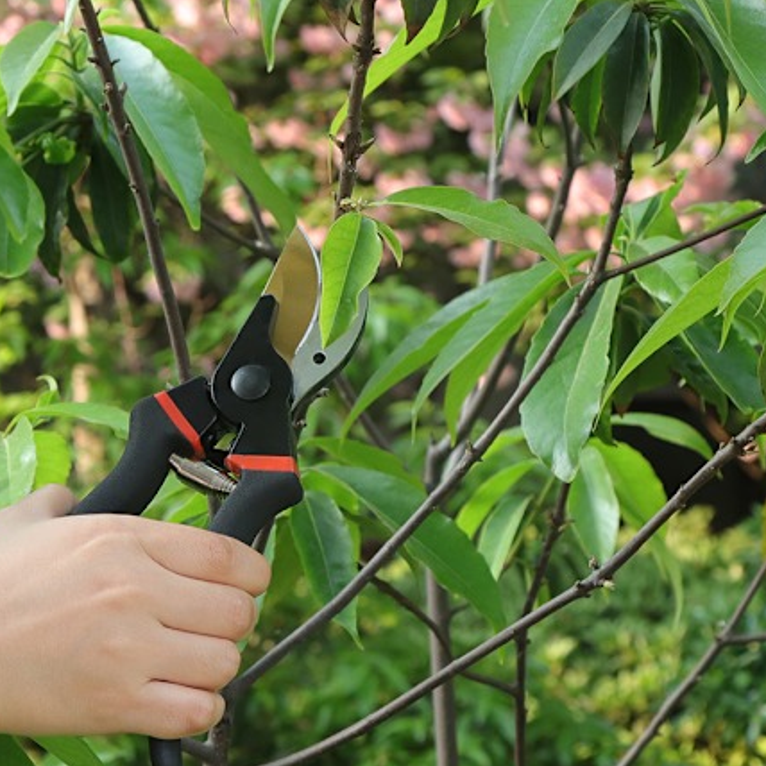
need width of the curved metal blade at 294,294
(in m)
0.021 m
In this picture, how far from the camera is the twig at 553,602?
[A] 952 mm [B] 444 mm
A
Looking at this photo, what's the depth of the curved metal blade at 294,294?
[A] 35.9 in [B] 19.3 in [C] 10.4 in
A
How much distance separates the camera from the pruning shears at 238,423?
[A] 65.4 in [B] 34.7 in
B
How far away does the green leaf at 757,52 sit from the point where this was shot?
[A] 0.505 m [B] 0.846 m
B
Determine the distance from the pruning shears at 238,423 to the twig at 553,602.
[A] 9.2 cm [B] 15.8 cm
B
